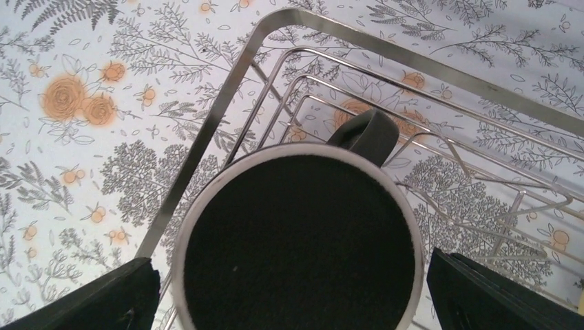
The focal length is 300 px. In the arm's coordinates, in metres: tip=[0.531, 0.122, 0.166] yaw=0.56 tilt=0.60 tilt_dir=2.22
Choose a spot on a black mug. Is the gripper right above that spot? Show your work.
Black mug: at (297, 258)
Where the gripper would land: (299, 272)
Error right in the image ≈ 0.000 m
Error up in the image ≈ 0.004 m
Image right, in the arm's axes = (cos(yaw), sin(yaw)) = (cos(0.56), sin(0.56)) = (0.847, 0.531)
Image up, in the arm's axes = (-sin(yaw), cos(yaw)) = (-0.531, 0.847)
Move = error right · image right + error up · image up = 0.000 · (0.847, 0.531) + 0.004 · (-0.531, 0.847) = (-0.002, 0.003) m
New position = tip + move = (0.531, 0.122) + (-0.002, 0.003) = (0.529, 0.125) m
Length of the move = √((-0.002)² + 0.003²) = 0.004 m
Lined up (within 0.02 m)? 0.004 < 0.02, so yes
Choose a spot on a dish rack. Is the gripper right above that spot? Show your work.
Dish rack: at (538, 192)
Where the gripper would land: (299, 272)
Error right in the image ≈ 0.176 m
Error up in the image ≈ 0.032 m
Image right, in the arm's axes = (cos(yaw), sin(yaw)) = (cos(0.56), sin(0.56)) = (0.847, 0.531)
Image up, in the arm's axes = (-sin(yaw), cos(yaw)) = (-0.531, 0.847)
Move = error right · image right + error up · image up = 0.176 · (0.847, 0.531) + 0.032 · (-0.531, 0.847) = (0.132, 0.121) m
New position = tip + move = (0.531, 0.122) + (0.132, 0.121) = (0.663, 0.243) m
Length of the move = √(0.132² + 0.121²) = 0.179 m
Lined up (within 0.02 m)? 0.179 ≥ 0.02, so no
